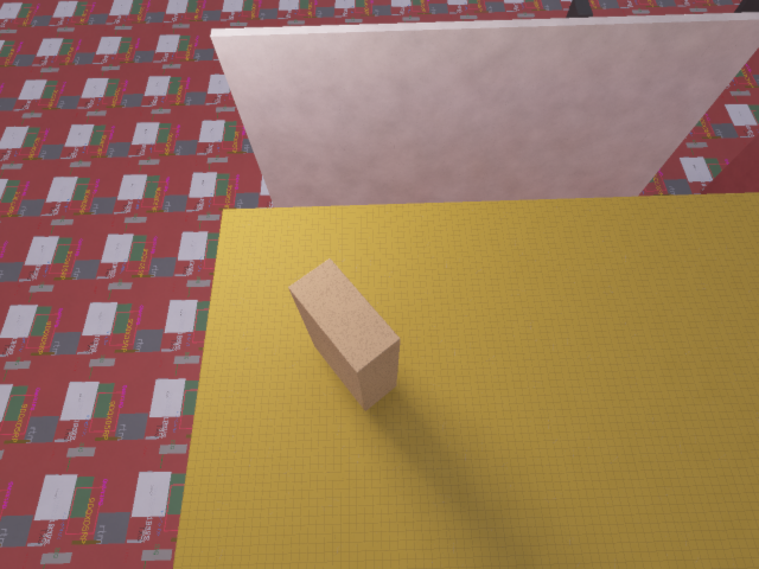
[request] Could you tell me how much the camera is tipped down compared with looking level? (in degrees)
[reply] 64
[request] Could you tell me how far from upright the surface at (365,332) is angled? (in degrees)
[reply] 90
